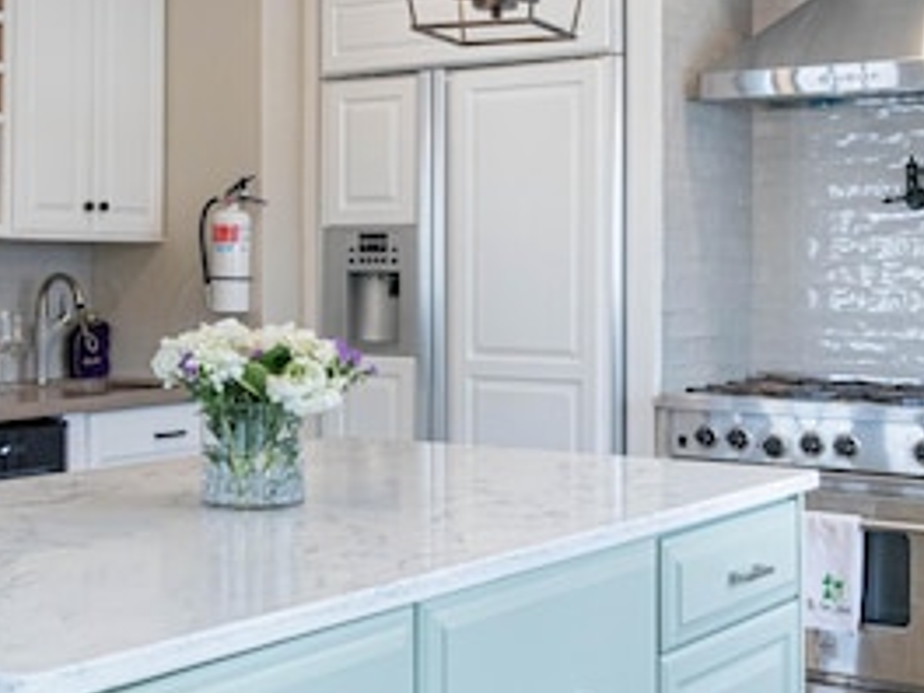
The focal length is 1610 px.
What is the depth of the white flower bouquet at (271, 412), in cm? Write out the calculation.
Edges: (152, 369), (368, 369)
True size ≈ 30.3 cm
Size in pixels = 368 − 152 = 216 px
Distance from the camera = focal length × true size ÷ size in pixels = 1610 × 30.3 ÷ 216 = 225.8 cm
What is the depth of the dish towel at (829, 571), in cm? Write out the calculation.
Edges: (834, 513), (831, 632)
True size ≈ 30.5 cm
Size in pixels = √((834 − 831)² + (632 − 513)²) = 119 px
Distance from the camera = focal length × true size ÷ size in pixels = 1610 × 30.5 ÷ 119 = 412.6 cm
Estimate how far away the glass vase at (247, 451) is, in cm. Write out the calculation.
Edges: (255, 404), (254, 510)
True size ≈ 15.3 cm
Size in pixels = √((255 − 254)² + (510 − 404)²) = 106 px
Distance from the camera = focal length × true size ÷ size in pixels = 1610 × 15.3 ÷ 106 = 232.4 cm
